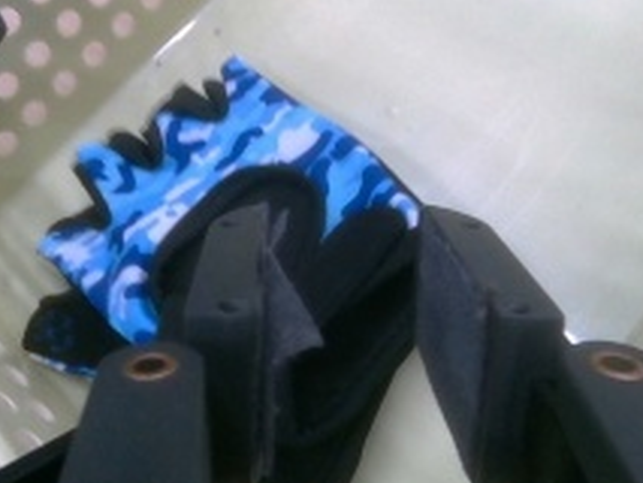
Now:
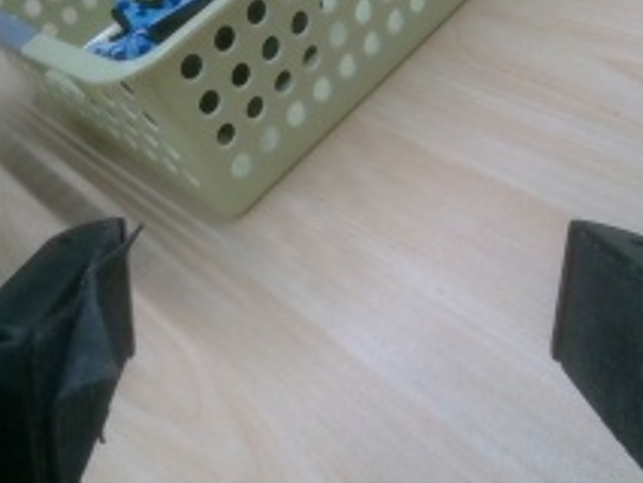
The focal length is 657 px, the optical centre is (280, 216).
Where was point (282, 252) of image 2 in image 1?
out of view
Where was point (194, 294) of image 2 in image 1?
out of view
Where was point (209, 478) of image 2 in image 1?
out of view
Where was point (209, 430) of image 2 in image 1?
out of view
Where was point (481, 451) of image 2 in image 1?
out of view
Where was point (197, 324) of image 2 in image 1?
out of view
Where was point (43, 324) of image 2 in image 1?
on the gripper
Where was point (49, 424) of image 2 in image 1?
on the gripper
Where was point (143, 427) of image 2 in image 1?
out of view
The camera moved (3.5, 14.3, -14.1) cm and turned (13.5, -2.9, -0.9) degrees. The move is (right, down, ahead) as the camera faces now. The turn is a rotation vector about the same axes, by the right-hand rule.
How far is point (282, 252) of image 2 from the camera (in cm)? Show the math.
Same point in image 1: out of view, so can't triangulate
Estimated depth: about 24.3 cm
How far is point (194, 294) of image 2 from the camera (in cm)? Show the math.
Same point in image 1: out of view, so can't triangulate
Estimated depth: about 24.5 cm
